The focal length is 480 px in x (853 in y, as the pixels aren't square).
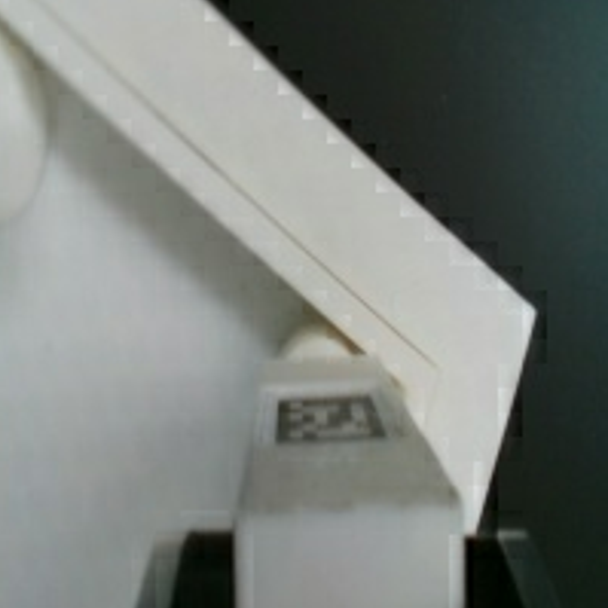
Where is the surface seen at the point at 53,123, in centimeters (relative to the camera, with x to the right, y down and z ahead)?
(-8.0, -3.2, 15.6)

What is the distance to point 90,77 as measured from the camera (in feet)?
0.424

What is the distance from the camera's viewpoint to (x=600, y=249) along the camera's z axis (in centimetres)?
16.2

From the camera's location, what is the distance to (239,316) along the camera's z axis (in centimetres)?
15.9

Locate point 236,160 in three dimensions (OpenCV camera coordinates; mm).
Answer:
(-18, -22, 131)

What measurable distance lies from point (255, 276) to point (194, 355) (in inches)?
0.99

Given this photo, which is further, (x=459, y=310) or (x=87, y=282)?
(x=87, y=282)

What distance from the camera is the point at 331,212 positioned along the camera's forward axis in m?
0.132

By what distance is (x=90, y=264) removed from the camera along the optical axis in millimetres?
159

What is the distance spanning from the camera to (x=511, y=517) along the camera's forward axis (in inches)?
6.48

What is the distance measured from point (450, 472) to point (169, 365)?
0.091m

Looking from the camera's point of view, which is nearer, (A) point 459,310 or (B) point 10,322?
(A) point 459,310

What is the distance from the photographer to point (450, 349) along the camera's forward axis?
0.133 meters

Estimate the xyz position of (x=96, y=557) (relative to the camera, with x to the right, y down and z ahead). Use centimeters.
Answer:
(-7.0, 4.8, 16.3)

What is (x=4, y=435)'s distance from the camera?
0.161m

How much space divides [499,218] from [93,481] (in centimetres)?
14.4

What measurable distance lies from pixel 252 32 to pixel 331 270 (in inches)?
2.23

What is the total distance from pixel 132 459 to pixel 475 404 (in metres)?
0.109

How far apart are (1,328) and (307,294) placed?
0.339 feet

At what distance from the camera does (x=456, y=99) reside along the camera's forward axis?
0.522 ft
